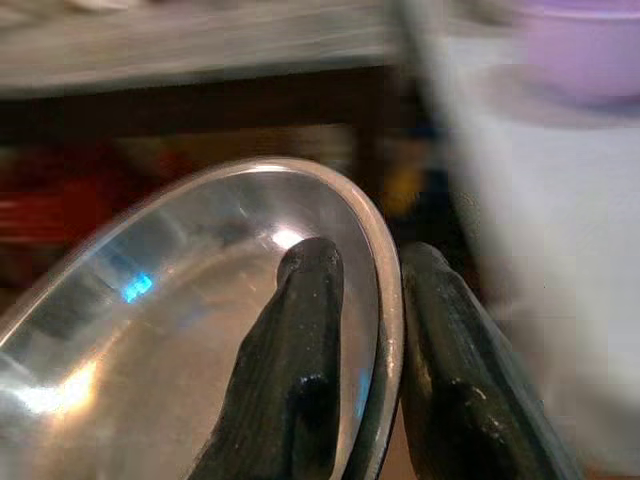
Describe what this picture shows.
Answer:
Two black gripper fingers hold the rim of a shiny metal dish, with a pale surface, a purple object and a blurry background behind it.
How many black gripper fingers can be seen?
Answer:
Two
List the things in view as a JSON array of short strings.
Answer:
["shiny metal dish", "black gripper fingers", "purple object", "pale surface", "blurry red object"]
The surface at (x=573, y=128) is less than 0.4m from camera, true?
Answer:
yes
